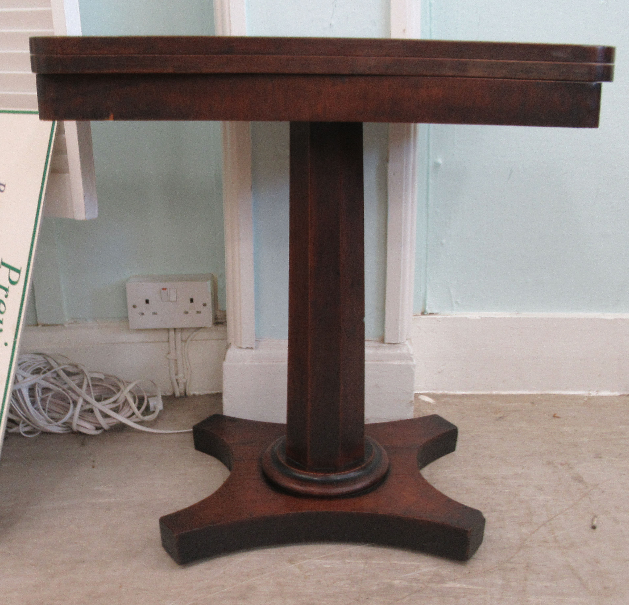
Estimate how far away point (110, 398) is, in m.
1.18
